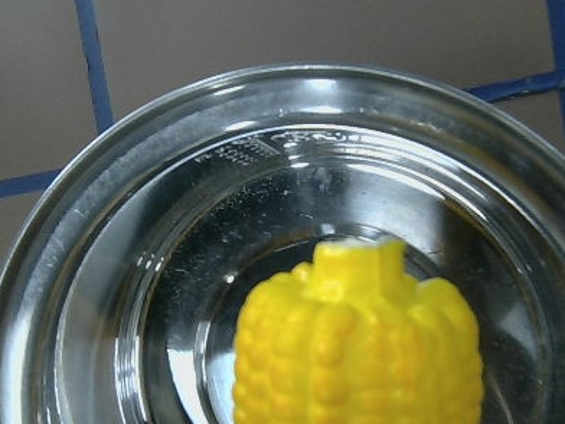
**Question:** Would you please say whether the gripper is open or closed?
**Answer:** Can't tell; no gripper is visible.

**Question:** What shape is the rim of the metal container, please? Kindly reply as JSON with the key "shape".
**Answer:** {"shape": "round"}

**Question:** i need the depth for the point at x=519, y=407
(in inches)
**Answer:** roughly 10.6 inches

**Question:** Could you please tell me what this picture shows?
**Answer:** A yellow toy corn cob is in or just above a shiny metal bowl, which sits on a brownish-grey surface marked with blue lines.

**Question:** How far off is the corn at pixel x=362, y=398 from whoever took this picture, in inches?
**Answer:** roughly 4.4 inches

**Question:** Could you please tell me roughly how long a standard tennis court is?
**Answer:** About 23.8 metres (78 feet)

